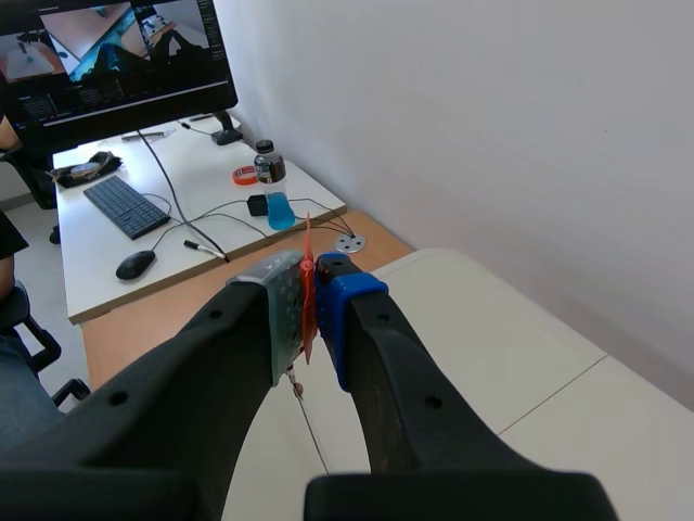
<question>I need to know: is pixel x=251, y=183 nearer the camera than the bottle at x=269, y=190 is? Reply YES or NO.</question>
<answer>NO</answer>
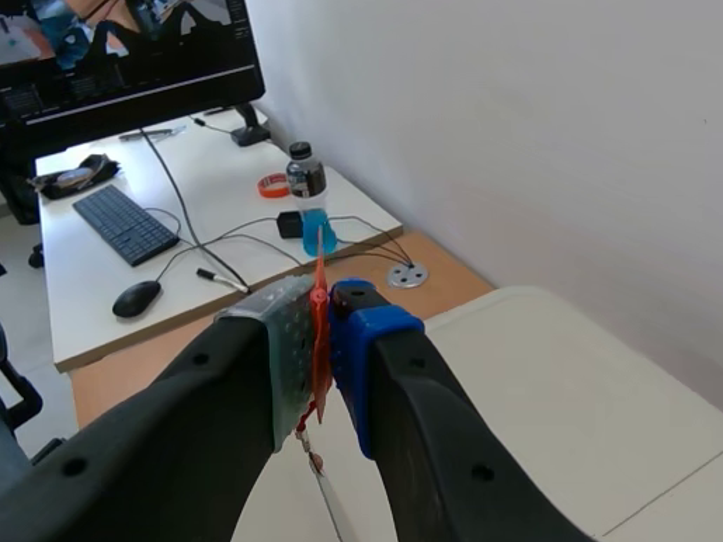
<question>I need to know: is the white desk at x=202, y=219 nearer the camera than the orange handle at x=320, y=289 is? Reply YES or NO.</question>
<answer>NO</answer>
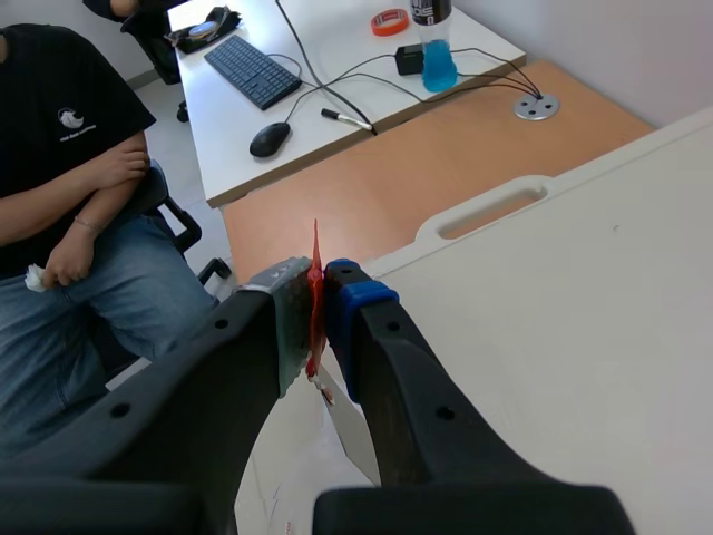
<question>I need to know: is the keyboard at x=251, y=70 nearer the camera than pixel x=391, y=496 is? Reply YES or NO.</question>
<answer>NO</answer>
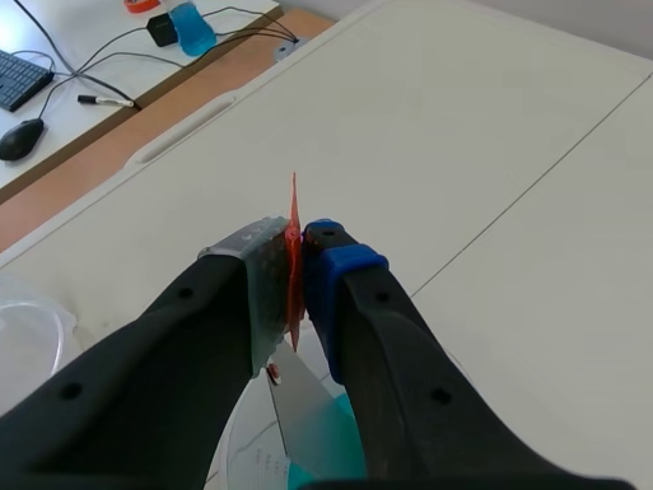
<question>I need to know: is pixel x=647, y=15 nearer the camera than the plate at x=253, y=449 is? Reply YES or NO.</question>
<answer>NO</answer>
